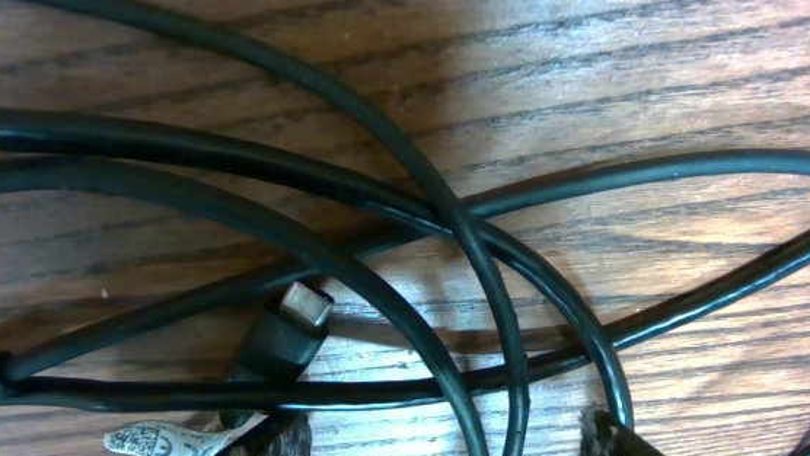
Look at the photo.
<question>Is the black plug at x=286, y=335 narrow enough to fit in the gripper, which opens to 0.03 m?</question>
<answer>yep</answer>
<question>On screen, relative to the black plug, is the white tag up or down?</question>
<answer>down</answer>
